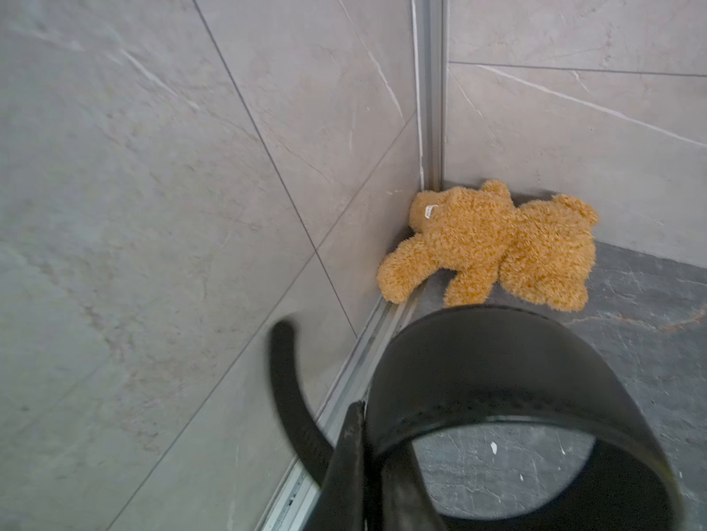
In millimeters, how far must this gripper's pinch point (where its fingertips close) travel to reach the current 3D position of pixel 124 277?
166

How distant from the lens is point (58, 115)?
13.7 centimetres

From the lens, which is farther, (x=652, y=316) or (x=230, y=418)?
(x=652, y=316)

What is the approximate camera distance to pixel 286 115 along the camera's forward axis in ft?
0.779

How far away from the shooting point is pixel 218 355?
25.8 cm

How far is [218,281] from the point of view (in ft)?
0.769

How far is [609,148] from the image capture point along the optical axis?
1.165 feet

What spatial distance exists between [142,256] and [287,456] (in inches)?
12.69

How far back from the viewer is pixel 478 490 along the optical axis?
0.317 metres

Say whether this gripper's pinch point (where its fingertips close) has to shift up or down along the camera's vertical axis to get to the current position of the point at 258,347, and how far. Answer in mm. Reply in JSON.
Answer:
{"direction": "down", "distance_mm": 26}

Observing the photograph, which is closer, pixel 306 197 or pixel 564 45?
pixel 306 197

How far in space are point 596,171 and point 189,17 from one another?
47.9 centimetres

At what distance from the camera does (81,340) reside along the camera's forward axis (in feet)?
0.572

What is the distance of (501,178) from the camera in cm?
46.9

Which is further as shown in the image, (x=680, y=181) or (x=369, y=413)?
(x=680, y=181)

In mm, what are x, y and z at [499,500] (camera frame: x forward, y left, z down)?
(308, -153, 228)

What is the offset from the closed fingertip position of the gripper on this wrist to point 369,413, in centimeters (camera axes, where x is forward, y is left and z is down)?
(-1.5, 0.3, -0.9)

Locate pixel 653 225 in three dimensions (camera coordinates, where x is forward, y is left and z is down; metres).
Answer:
(0.388, -0.426, -0.054)

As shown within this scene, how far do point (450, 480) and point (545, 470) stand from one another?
0.100 meters

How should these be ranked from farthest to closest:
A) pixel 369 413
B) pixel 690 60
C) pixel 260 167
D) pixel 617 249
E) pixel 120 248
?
pixel 617 249 > pixel 690 60 > pixel 260 167 > pixel 120 248 > pixel 369 413

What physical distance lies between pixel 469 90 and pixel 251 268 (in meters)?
0.370

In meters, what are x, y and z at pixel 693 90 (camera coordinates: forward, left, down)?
(0.277, -0.356, -0.171)

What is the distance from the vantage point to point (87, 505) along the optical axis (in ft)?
0.681

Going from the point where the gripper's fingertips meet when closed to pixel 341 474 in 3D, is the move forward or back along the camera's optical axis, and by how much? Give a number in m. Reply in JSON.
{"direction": "back", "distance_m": 0.026}

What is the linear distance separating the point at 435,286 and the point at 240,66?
365mm

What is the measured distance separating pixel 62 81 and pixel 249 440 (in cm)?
31.3

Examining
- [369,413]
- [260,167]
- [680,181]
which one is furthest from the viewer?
[680,181]
